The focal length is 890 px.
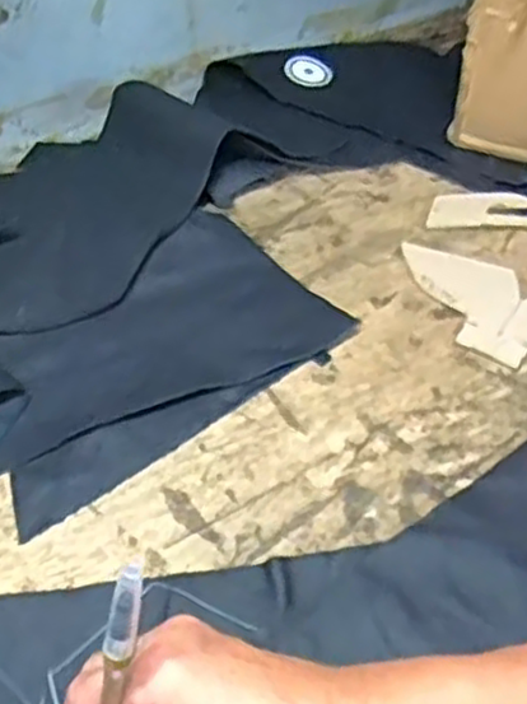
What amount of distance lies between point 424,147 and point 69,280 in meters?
0.30

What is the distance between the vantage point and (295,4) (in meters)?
0.76

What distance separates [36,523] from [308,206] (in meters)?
0.31

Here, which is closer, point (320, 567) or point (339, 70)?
point (320, 567)

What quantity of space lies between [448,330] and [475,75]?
19.9 centimetres

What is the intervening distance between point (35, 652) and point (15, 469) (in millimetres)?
110

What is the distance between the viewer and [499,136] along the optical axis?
664 mm

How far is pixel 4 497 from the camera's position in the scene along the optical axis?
0.48 meters

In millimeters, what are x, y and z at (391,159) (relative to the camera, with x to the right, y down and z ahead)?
(97, -147, 682)

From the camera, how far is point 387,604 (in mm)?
439

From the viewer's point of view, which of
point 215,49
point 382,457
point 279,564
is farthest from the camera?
point 215,49

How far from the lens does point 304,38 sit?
78.0 cm

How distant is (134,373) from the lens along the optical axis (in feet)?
1.74

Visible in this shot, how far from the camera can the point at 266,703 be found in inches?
12.31

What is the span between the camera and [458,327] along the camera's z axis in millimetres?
564

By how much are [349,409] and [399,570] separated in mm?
106

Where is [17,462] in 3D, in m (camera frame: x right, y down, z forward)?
(-0.137, 0.062, 0.494)

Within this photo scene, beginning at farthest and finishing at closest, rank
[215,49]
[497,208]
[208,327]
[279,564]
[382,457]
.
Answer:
[215,49] → [497,208] → [208,327] → [382,457] → [279,564]

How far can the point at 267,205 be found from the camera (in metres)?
0.65

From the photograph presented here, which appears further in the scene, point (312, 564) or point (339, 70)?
point (339, 70)

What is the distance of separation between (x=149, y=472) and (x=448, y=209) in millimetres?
297

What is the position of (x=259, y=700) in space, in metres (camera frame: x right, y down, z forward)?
(-0.002, 0.120, 0.313)
